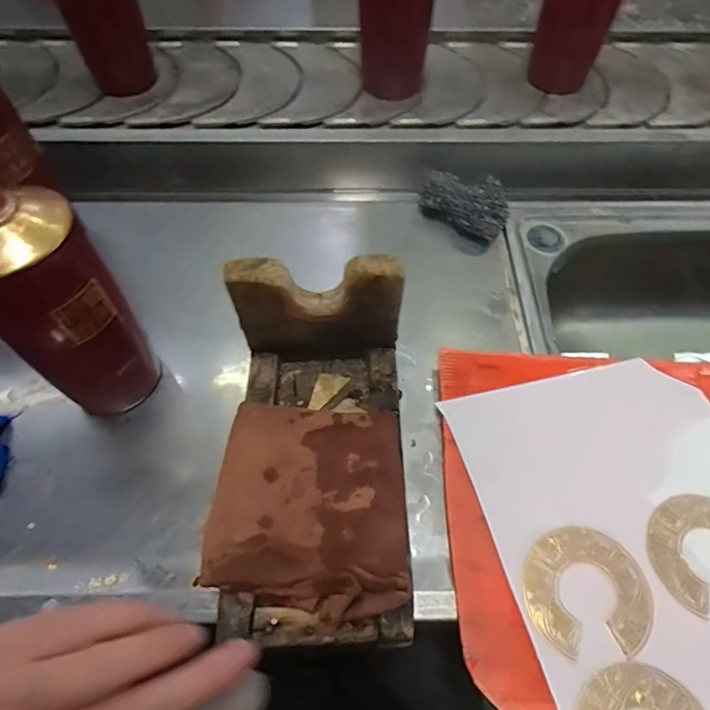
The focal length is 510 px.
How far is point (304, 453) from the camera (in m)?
0.269
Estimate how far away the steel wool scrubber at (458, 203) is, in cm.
54.0
